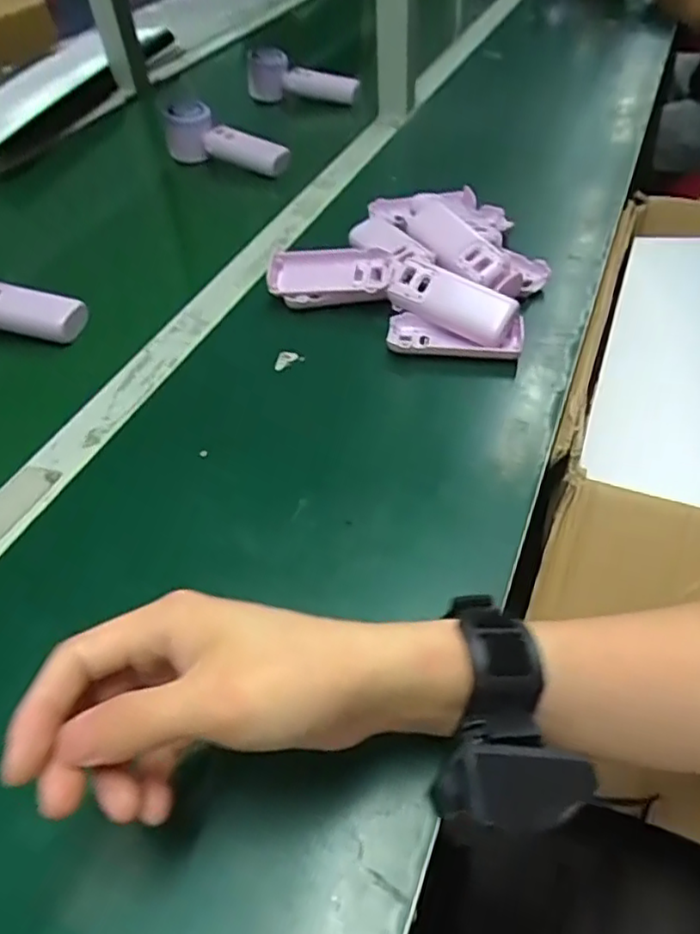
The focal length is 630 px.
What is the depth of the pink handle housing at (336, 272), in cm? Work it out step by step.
Endpoints: (267, 275), (390, 271)
Physical size ~ 11.1 cm
Size in the image = sqrt((390 - 267)**2 + (275 - 271)**2) = 123 px
Distance from the camera = focal length * physical size / size in the image = 630 * 11.1 / 123 = 56.9 cm
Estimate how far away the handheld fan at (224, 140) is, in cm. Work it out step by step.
Endpoints: (164, 130), (289, 150)
Physical size ~ 15.8 cm
Size in the image = sqrt((289 - 164)**2 + (150 - 130)**2) = 127 px
Distance from the camera = focal length * physical size / size in the image = 630 * 15.8 / 127 = 78.4 cm
